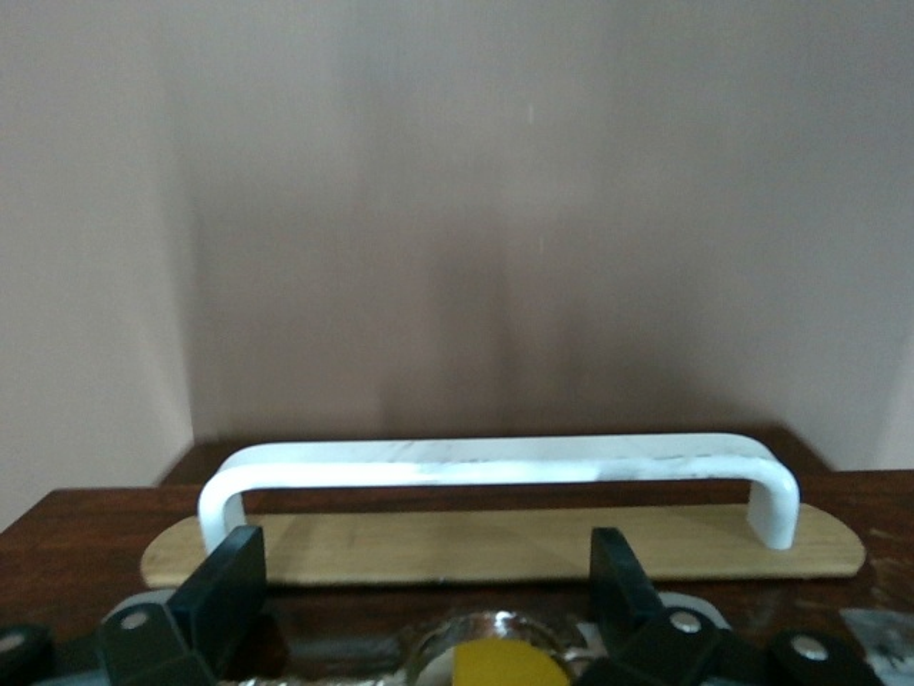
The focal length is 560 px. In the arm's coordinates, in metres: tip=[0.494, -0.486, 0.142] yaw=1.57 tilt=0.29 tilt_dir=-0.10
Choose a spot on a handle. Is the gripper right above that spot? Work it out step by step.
Handle: at (664, 456)
Spot straight below the gripper: (432, 505)
Error right in the image ≈ 0.068 m
Error up in the image ≈ 0.032 m
Image right, in the arm's axes = (cos(yaw), sin(yaw)) = (cos(1.57), sin(1.57)) = (0.001, 1.000)
Image up, in the arm's axes = (-sin(yaw), cos(yaw)) = (-1.000, 0.001)
Move = error right × image right + error up × image up = 0.068 × (0.001, 1.000) + 0.032 × (-1.000, 0.001) = (-0.032, 0.068) m
Goal = tip + move = (0.494, -0.486) + (-0.032, 0.068) = (0.462, -0.418) m
Distance to move = √((-0.032)² + 0.068²) = 0.075 m
Lined up (within 0.02 m)? 0.075 ≥ 0.02, so no
